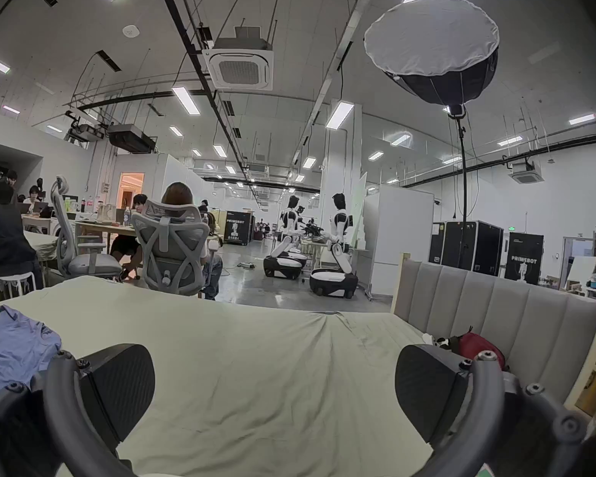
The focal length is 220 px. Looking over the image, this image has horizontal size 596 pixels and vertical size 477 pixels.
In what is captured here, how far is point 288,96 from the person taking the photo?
18.768ft

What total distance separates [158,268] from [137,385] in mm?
1449

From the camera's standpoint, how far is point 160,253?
1.204 meters

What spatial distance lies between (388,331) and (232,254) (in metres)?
5.311

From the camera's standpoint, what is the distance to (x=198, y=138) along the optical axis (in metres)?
6.859

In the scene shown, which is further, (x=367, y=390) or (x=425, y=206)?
(x=425, y=206)

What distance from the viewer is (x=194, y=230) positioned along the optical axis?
1192 mm

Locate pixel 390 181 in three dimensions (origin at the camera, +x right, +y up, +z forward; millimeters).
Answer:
(3703, 2253, 8012)

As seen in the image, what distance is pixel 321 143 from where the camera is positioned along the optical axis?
6.939 m

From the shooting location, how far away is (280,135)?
739.0 centimetres

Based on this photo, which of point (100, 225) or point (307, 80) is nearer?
point (100, 225)

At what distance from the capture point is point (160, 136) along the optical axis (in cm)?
621.9

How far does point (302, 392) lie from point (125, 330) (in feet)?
2.103

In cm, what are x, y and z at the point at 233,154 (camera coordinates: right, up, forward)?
(-243.9, 322.2, 767.2)

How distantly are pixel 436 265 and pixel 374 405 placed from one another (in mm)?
749

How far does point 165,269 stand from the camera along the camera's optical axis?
4.090 ft

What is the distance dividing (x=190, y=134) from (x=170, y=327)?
806.5 cm

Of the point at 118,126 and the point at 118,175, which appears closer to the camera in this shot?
the point at 118,126

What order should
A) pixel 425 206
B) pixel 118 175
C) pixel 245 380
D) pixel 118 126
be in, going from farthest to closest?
pixel 118 175
pixel 118 126
pixel 425 206
pixel 245 380

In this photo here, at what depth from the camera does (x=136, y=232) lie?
44.21 inches

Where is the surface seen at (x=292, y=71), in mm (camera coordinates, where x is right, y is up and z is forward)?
(-43, 4277, 4536)

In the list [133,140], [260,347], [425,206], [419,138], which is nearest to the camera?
[260,347]

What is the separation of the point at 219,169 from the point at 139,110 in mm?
3849
